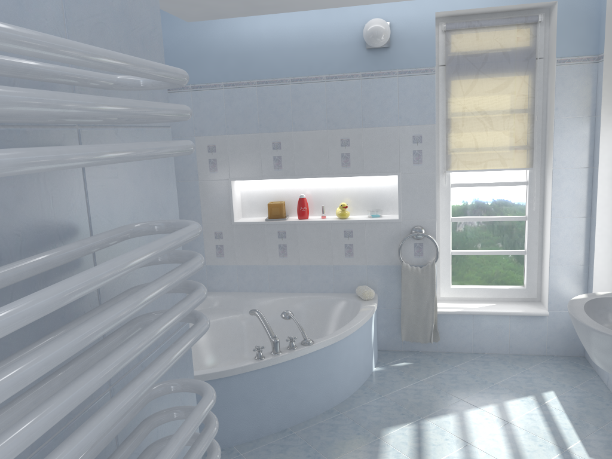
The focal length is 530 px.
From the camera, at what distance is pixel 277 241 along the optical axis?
13.2ft

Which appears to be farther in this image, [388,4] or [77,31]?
[388,4]

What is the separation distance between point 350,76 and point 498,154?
1190 mm

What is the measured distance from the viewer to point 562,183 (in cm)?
356

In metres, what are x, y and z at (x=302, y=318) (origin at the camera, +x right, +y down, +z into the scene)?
(-0.02, 0.67, 3.95)

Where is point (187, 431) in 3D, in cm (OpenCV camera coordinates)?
(-13, 23, 60)

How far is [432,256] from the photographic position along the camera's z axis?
3.82 metres

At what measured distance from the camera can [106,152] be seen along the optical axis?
0.44m

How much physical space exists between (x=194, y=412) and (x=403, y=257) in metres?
3.34

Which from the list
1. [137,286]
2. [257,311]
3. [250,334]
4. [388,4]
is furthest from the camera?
[250,334]

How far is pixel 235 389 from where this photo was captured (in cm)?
283

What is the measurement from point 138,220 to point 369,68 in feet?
10.4

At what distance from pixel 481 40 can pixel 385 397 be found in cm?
248

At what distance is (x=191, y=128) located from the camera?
3997 mm

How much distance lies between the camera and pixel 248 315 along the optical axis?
391 centimetres

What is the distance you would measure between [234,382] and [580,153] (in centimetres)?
265

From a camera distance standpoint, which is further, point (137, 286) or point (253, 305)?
point (253, 305)

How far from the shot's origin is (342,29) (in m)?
3.66

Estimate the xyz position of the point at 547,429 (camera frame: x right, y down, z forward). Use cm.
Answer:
(131, 109, 288)

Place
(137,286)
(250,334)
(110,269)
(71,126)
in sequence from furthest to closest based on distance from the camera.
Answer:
(250,334), (137,286), (71,126), (110,269)

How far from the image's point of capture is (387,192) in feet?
13.1

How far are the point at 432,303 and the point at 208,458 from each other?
3.31 m

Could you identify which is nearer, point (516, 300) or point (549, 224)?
point (549, 224)
